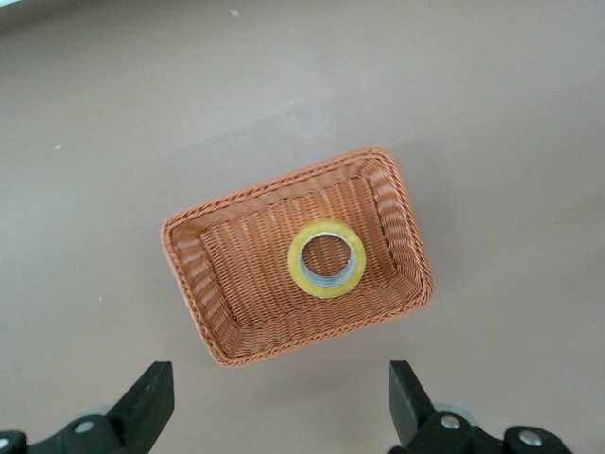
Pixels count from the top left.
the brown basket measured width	33.4cm
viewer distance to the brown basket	56.5cm
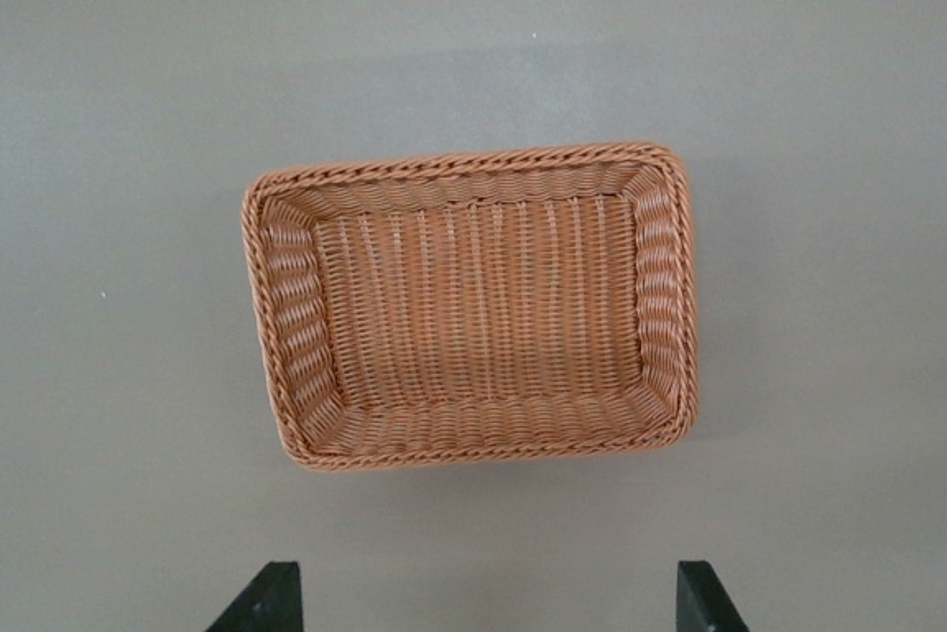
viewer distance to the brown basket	54.8cm
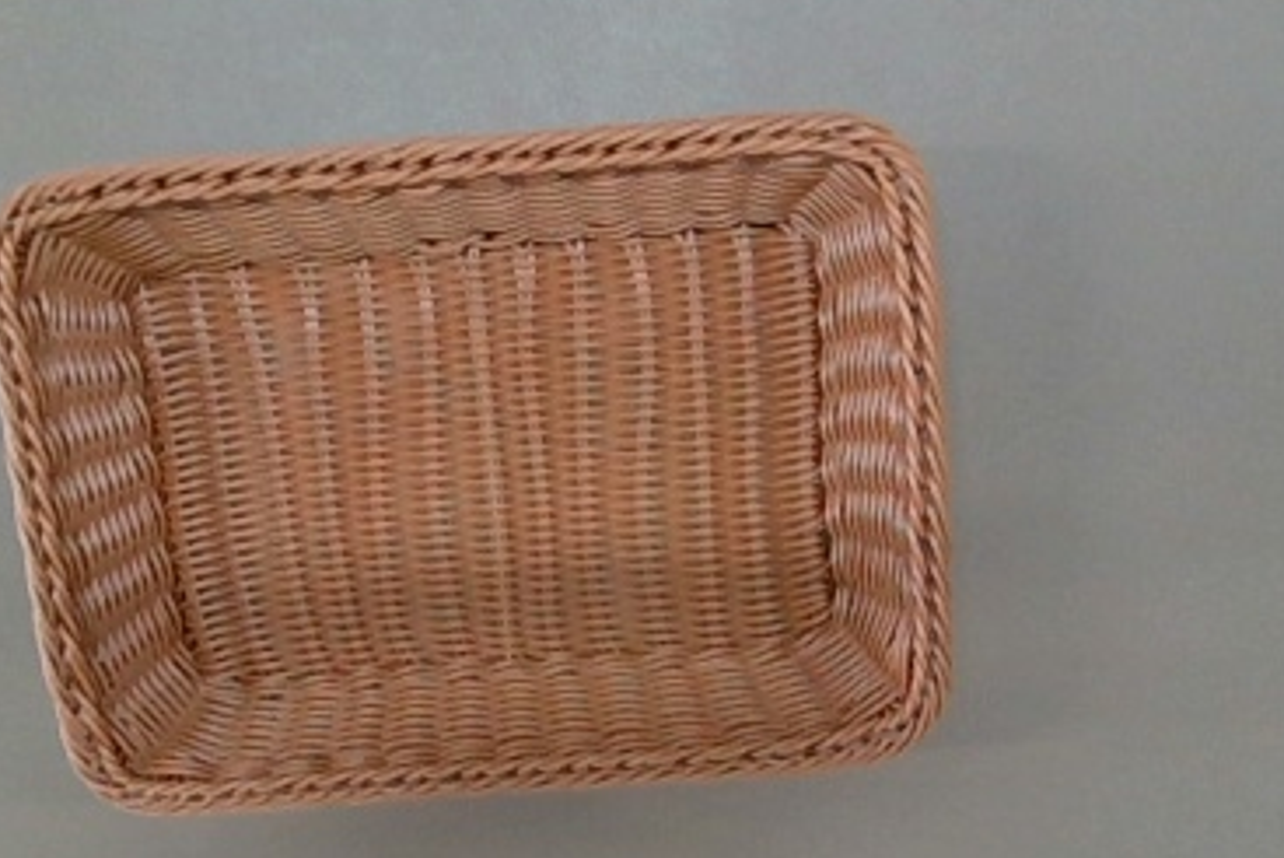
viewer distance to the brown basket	54.9cm
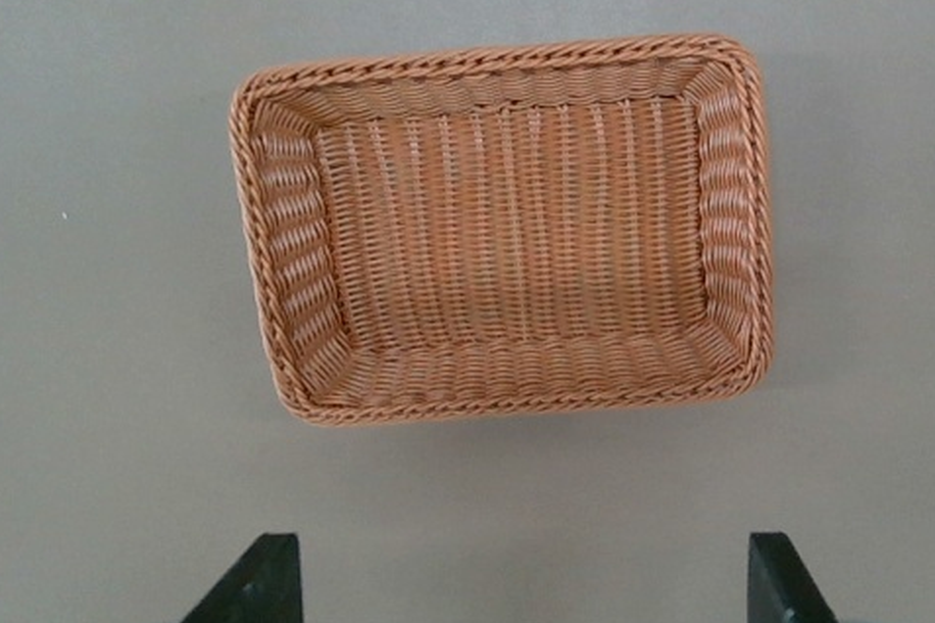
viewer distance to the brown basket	54.8cm
